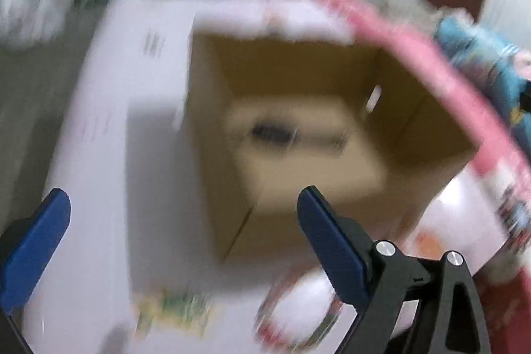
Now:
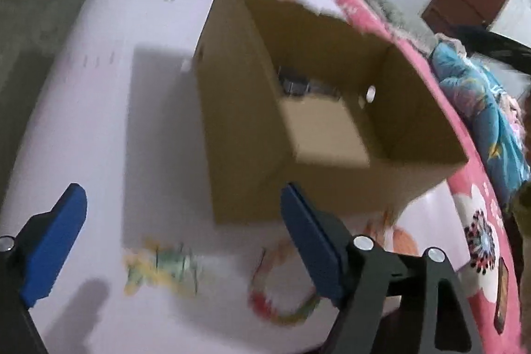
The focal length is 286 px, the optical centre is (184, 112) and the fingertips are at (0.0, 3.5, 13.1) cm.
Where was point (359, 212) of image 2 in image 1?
[373, 225]
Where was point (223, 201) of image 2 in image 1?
[221, 242]
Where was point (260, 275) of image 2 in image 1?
[267, 308]
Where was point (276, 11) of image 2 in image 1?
[246, 52]
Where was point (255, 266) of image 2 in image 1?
[261, 300]
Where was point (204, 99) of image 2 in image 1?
[195, 146]
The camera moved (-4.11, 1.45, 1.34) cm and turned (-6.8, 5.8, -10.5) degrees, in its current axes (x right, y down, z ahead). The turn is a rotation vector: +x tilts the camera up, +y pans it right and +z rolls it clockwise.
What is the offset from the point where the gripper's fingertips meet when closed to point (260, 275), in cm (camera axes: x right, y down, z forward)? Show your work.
Same point in image 1: (267, 308)
Lens distortion: large, but it mostly cancels out here
With the camera's turn undone = (267, 308) rotated by (6.8, -5.8, 10.5) degrees = (201, 267)
Shift in x = 201 - 260 = -59 px
Pixels from centre = 201 - 184 = 17 px
Depth = (focal length * move right - pixels from centre * move ahead) / shift = (286 * (-4.11) - 17 * 1.34) / (-59) = (-1175.46 - 22.78) / (-59) = -1198.24 / (-59) = 20.3 cm
Right of the camera ≈ 6.3 cm
Down from the camera ≈ 13.4 cm
Offset = (right, down, depth) - fingertips = (6.3, 13.4, 20.3) - (0.0, 3.5, 13.1) = (6.3, 9.9, 7.2) cm
Between the fingers? no
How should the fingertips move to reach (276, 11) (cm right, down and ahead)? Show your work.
Same point in image 1: (246, 52)
Lens distortion: too large to triangulate
Depth by eye ≈ 29.9 cm
Right of the camera ≈ 10.4 cm
Down from the camera ≈ -11.5 cm
Offset = (right, down, depth) - fingertips = (10.4, -11.5, 29.9) - (0.0, 3.5, 13.1) = (10.4, -15.0, 16.8) cm
Between the fingers? no
